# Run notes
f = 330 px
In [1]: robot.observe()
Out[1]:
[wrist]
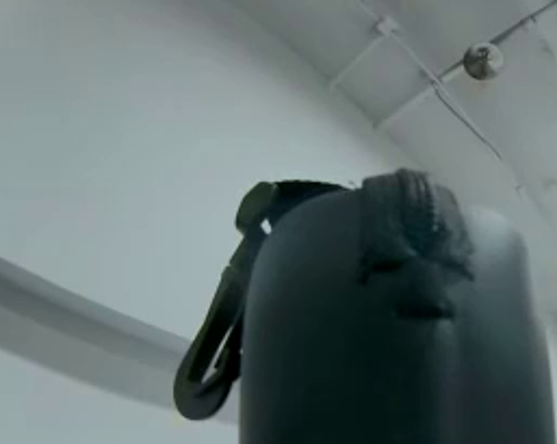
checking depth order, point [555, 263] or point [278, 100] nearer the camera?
point [278, 100]

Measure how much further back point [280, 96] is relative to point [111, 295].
~0.83 m

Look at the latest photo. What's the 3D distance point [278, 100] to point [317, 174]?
~0.41 m

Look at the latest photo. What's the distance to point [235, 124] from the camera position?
~1.36 m

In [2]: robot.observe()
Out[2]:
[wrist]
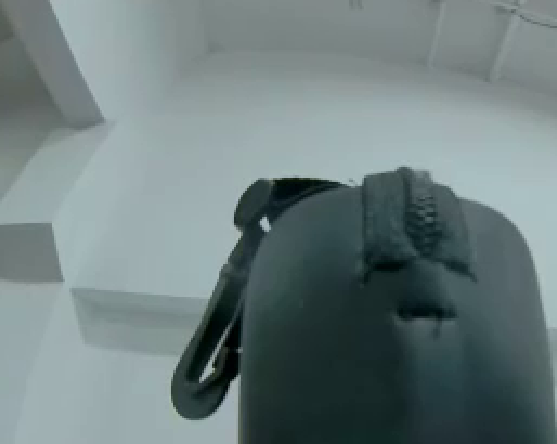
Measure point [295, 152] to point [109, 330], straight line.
~1.00 m

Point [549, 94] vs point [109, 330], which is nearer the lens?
point [109, 330]

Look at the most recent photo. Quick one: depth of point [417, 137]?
~1.41 m

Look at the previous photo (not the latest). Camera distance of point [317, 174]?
~1.47 m

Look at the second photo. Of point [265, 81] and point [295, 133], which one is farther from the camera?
point [265, 81]

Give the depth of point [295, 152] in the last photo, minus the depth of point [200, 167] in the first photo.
0.28 m

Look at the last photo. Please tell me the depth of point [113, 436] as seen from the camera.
~0.98 m

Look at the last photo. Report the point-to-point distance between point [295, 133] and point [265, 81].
~0.54 m

